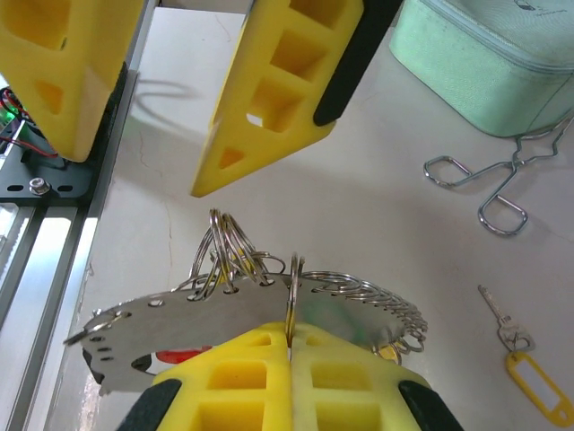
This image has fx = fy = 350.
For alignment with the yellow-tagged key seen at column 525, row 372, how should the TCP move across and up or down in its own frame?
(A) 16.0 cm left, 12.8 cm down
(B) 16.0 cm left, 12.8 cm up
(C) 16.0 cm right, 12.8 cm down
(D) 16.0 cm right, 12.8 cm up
C
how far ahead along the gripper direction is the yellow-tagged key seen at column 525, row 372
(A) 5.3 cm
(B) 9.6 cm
B
